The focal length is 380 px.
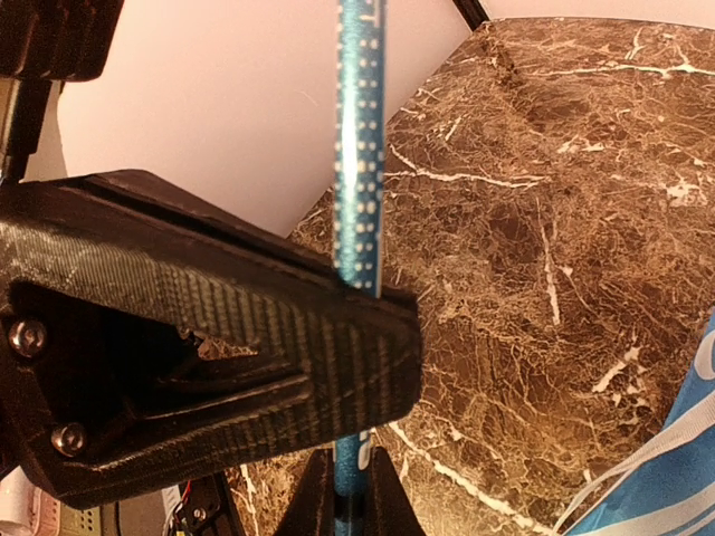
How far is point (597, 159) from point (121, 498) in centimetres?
35.7

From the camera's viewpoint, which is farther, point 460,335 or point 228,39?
point 228,39

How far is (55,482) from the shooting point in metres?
0.052

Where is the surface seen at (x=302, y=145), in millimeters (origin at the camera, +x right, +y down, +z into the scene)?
(-65, -176, 527)

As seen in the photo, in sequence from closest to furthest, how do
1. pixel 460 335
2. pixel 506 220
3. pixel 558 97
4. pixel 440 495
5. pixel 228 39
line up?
1. pixel 440 495
2. pixel 460 335
3. pixel 506 220
4. pixel 558 97
5. pixel 228 39

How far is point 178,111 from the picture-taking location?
0.432 meters

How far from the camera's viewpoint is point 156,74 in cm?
39.9

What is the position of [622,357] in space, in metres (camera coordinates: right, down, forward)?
(0.169, 0.055, 0.189)

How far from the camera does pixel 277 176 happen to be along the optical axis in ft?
1.732

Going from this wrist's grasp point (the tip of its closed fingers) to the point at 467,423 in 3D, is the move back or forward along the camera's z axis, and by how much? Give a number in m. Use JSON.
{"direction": "forward", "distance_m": 0.143}

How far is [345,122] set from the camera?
0.156 feet

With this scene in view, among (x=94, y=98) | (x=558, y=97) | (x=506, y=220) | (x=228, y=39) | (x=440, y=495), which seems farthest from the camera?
(x=228, y=39)

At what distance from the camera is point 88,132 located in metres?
0.388

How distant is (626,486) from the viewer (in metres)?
0.127

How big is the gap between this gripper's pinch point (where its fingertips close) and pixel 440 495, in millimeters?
170

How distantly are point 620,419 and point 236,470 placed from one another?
1.139 ft

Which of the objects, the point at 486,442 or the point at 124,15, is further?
the point at 124,15

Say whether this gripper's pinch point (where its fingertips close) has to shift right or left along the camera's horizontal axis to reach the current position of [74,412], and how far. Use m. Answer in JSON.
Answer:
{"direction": "left", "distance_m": 0.050}

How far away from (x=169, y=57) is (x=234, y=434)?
1.634 ft

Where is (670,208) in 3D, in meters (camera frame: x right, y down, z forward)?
(0.232, -0.043, 0.204)

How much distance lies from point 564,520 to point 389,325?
21.2cm

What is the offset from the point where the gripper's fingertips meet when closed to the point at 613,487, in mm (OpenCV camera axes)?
(132, 56, 43)

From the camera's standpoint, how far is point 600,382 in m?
0.191

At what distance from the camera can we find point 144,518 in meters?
0.399

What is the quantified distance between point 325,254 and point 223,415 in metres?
0.392

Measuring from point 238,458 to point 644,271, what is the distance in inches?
10.33

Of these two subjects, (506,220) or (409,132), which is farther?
(409,132)
